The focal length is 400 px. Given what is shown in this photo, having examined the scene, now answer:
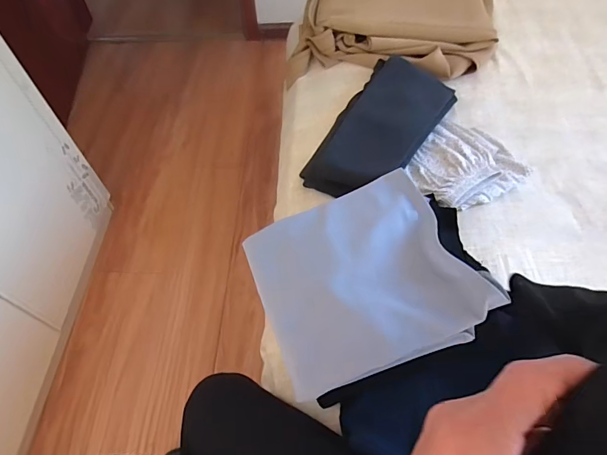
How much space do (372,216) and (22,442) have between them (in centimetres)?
100.0

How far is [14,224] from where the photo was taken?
87.9cm

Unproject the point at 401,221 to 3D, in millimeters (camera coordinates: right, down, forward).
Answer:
(139, -8, 580)

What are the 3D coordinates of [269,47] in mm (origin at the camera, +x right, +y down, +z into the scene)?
(-134, -696, 1539)

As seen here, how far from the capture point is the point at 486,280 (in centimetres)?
51.6

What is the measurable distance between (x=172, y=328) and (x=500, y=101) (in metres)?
0.982

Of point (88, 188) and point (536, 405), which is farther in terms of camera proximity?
point (88, 188)

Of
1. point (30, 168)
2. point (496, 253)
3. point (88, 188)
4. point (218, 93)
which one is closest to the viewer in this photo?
point (496, 253)

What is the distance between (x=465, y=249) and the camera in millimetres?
648

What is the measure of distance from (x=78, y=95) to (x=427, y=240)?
1.542 meters

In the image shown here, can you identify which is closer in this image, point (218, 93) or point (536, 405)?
point (536, 405)

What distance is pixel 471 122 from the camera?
795 mm

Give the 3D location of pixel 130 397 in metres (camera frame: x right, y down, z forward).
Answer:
(-0.455, 0.445, 1.026)

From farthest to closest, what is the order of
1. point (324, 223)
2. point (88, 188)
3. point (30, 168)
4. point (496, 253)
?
1. point (88, 188)
2. point (30, 168)
3. point (496, 253)
4. point (324, 223)

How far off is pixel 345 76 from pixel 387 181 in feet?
1.052

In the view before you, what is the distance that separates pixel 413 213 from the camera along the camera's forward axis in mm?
588

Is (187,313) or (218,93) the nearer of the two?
(187,313)

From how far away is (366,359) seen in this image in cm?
49.8

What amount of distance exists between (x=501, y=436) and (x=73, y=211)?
1.159 metres

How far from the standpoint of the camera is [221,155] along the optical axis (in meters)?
1.420

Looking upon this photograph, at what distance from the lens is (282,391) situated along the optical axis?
1.888 feet

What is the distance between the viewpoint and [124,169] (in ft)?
4.567

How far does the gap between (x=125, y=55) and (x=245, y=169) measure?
76.2 centimetres
